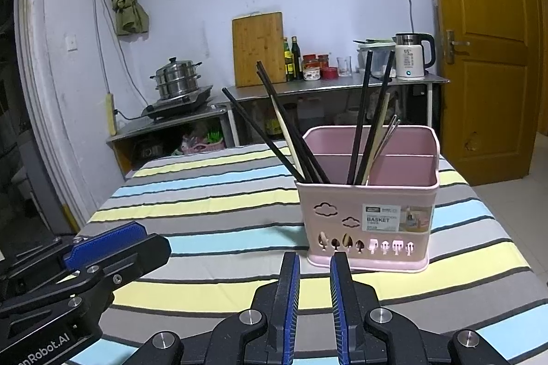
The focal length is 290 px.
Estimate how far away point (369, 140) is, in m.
0.244
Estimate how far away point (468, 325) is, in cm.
22.4
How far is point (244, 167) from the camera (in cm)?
61.0
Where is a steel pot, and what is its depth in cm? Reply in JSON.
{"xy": [176, 79], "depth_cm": 131.5}
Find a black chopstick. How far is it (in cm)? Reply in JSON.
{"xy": [351, 173], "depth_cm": 27.3}
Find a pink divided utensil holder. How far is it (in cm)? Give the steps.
Location: (379, 222)
Edges: (299, 197), (435, 199)
Apparent size = √((435 − 299)² + (199 − 197)²) = 136 px
True size ≈ 13.7 cm
Distance = focal length × true size / apparent size = 290 × 13.7 / 136 = 29.2 cm
